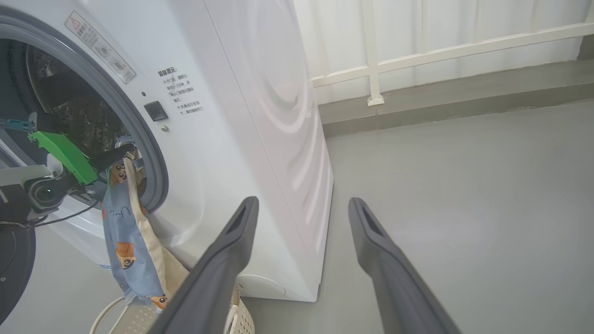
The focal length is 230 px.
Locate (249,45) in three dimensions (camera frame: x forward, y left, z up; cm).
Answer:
(30.3, 6.6, 19.0)

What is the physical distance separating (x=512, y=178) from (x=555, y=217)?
0.158 meters

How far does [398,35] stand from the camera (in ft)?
3.164

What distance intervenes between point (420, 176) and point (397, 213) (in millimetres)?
186

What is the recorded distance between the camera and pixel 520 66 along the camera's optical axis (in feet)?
3.243

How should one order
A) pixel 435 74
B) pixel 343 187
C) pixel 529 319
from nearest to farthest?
pixel 529 319, pixel 343 187, pixel 435 74

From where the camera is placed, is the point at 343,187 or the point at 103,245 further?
the point at 343,187

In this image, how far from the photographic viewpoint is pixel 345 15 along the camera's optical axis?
0.947 metres

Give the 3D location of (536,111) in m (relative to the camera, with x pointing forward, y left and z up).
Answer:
(0.832, -0.908, 0.287)

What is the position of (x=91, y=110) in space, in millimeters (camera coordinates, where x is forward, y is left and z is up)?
(572, 536, 198)

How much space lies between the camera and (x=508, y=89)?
883 mm

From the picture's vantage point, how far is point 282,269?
0.419 metres

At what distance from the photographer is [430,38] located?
945 mm

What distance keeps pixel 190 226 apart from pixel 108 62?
0.866 ft

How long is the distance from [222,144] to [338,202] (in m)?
0.542

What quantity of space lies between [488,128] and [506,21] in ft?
1.465

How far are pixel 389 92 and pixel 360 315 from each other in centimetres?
110.0

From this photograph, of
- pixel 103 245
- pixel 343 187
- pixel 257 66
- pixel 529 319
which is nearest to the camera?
pixel 257 66

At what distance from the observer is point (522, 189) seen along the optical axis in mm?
586

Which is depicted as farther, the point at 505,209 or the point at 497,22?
the point at 497,22

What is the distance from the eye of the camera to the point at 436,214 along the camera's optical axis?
1.986ft

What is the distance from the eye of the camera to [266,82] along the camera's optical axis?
342 mm
